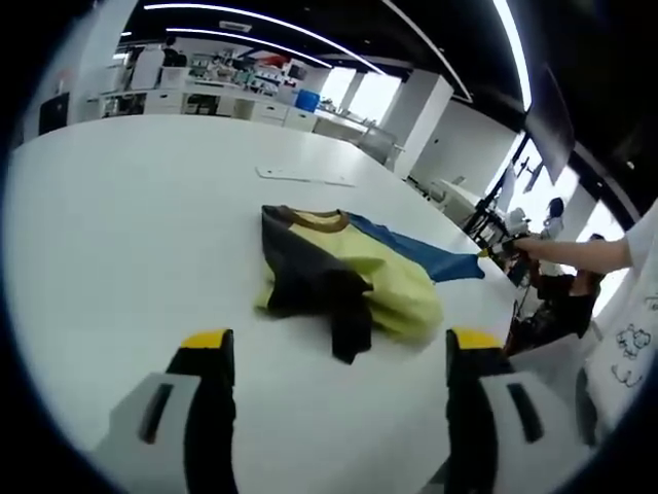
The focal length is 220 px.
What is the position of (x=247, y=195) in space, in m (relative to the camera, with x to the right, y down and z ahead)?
(-0.166, -0.085, 0.367)

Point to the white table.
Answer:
(133,217)

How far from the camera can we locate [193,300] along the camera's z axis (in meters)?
0.181

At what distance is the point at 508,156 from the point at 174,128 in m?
5.488

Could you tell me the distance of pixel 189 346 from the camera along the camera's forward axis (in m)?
0.081

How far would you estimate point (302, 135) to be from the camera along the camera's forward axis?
94.2 cm

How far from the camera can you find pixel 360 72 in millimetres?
5270

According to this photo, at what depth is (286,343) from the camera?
19.4 cm

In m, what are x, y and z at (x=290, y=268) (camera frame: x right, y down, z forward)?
(-0.050, 0.028, 0.225)

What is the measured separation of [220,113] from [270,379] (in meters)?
5.111

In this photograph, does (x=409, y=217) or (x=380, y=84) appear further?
(x=380, y=84)

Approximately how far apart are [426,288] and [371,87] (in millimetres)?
6695

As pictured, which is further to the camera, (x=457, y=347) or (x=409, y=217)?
(x=409, y=217)

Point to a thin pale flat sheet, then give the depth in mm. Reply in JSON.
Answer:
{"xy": [304, 177], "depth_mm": 527}

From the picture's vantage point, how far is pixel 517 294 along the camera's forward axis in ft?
1.871

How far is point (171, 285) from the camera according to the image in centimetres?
17.7

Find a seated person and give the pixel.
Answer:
(560,287)

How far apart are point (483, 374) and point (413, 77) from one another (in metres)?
5.379

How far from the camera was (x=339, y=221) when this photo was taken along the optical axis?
1.354 ft

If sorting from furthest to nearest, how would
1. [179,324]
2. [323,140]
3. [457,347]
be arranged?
[323,140]
[179,324]
[457,347]
